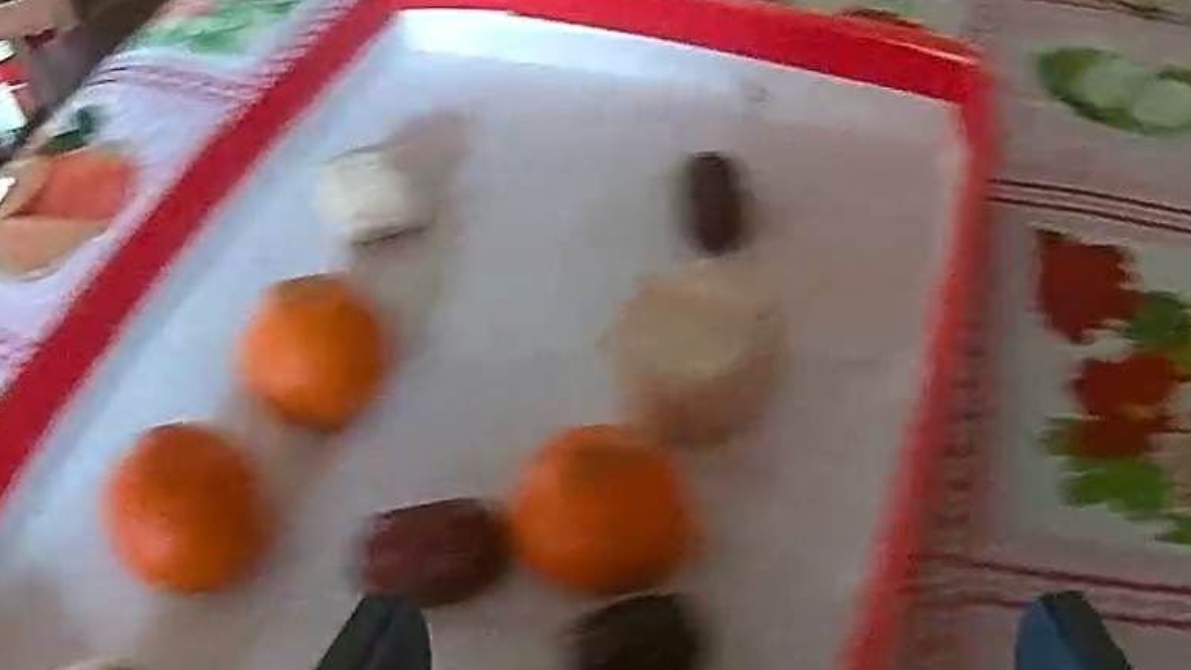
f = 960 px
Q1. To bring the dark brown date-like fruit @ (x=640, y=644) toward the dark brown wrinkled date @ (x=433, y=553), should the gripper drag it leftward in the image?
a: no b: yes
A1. b

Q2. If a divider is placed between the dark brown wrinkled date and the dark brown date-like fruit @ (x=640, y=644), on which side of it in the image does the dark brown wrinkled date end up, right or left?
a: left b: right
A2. a

